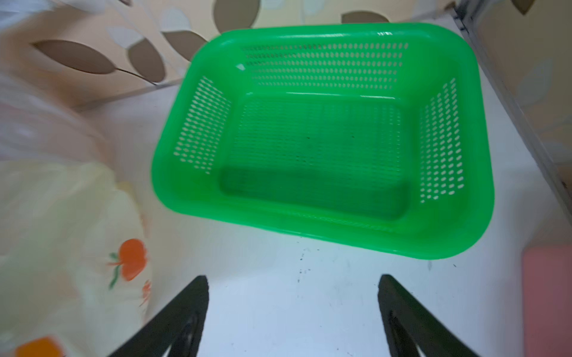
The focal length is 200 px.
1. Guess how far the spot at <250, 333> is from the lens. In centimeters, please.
26.4 centimetres
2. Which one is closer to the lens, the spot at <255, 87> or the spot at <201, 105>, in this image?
The spot at <201, 105>
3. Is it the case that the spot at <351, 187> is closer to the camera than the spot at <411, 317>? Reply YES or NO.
NO
